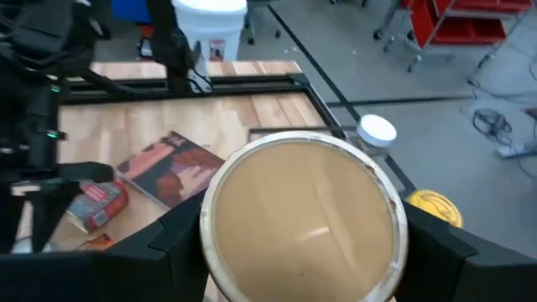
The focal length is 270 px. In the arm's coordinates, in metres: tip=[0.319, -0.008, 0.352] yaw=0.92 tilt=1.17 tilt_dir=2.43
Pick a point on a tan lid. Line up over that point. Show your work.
Tan lid: at (302, 217)
Spot straight below the gripper: (296, 198)
Offset right in the picture ≈ -0.004 m
Offset up in the picture ≈ -0.022 m
Picture right, in the arm's axes = (cos(yaw), sin(yaw)) = (cos(0.92), sin(0.92)) = (0.606, 0.796)
Picture up, in the arm's axes = (-sin(yaw), cos(yaw)) = (-0.796, 0.606)
Move = offset right × picture right + offset up × picture up = -0.004 × (0.606, 0.796) + (-0.022) × (-0.796, 0.606) = (0.015, -0.017) m
New position = tip + move = (0.319, -0.008) + (0.015, -0.017) = (0.334, -0.025) m
Length of the move = √(0.015² + (-0.017)²) = 0.023 m
Lined up before the move (within 0.02 m)? 0.023 ≥ 0.02, so no
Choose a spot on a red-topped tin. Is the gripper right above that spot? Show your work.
Red-topped tin: at (95, 204)
Spot straight below the gripper: (296, 198)
Offset right in the picture ≈ -0.251 m
Offset up in the picture ≈ 0.184 m (measured parallel to the ground, though from here the point appears below the landing spot)
Picture right, in the arm's axes = (cos(yaw), sin(yaw)) = (cos(0.92), sin(0.92)) = (0.606, 0.796)
Picture up, in the arm's axes = (-sin(yaw), cos(yaw)) = (-0.796, 0.606)
Move = offset right × picture right + offset up × picture up = -0.251 × (0.606, 0.796) + 0.184 × (-0.796, 0.606) = (-0.299, -0.088) m
New position = tip + move = (0.319, -0.008) + (-0.299, -0.088) = (0.020, -0.096) m
Length of the move = √((-0.299)² + (-0.088)²) = 0.312 m
Lined up (within 0.02 m)? 0.312 ≥ 0.02, so no
